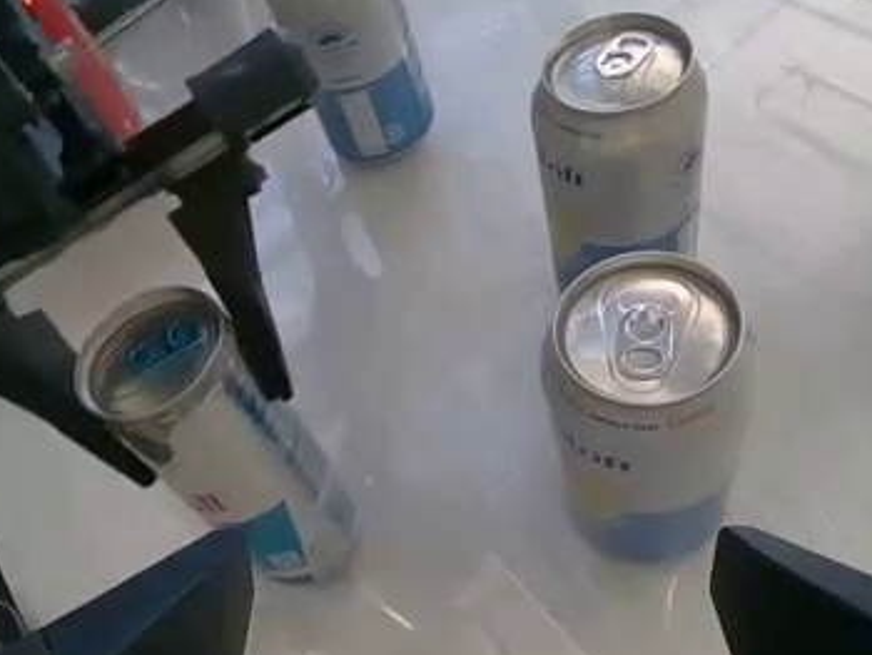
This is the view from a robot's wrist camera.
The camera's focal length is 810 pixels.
Would a rule saying the gripper must be to the right of the silver-blue can at (337,8), in the camera's view, be satisfied? Format: JSON
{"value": "yes"}
In this photo, which edge of the silver-blue can at (337,8) faces toward the tall silver can at (619,93): right or left? Format: JSON
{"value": "right"}
On which side should I place a label so it stays clear of the tall silver can at (619,93), left or right? Format: JSON
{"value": "left"}
